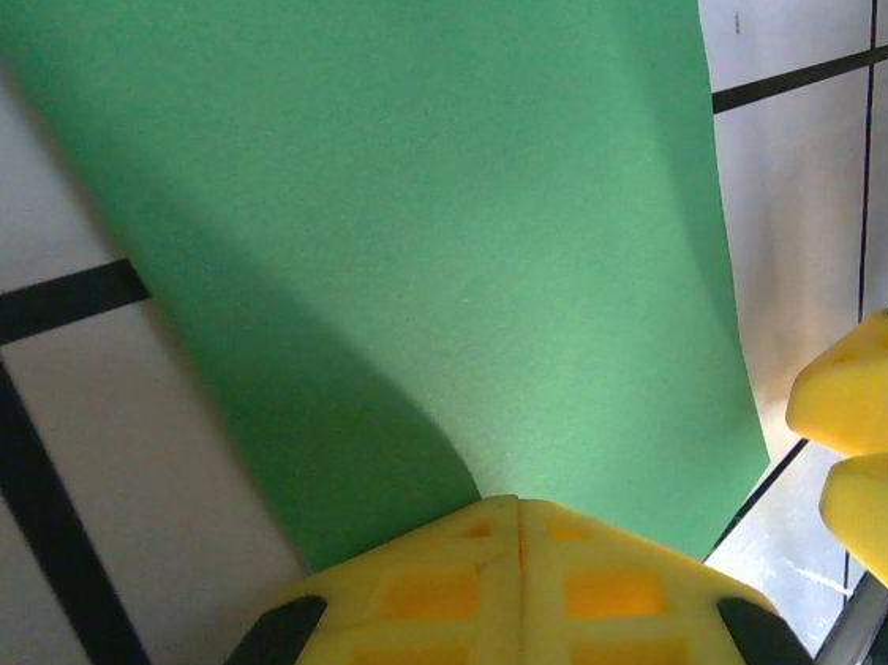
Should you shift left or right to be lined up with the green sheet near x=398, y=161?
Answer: left
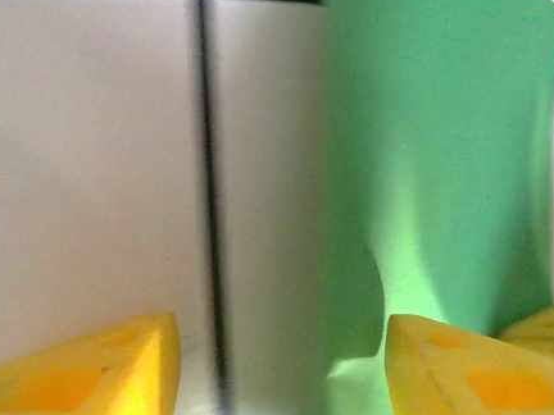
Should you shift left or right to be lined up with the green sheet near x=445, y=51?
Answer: right
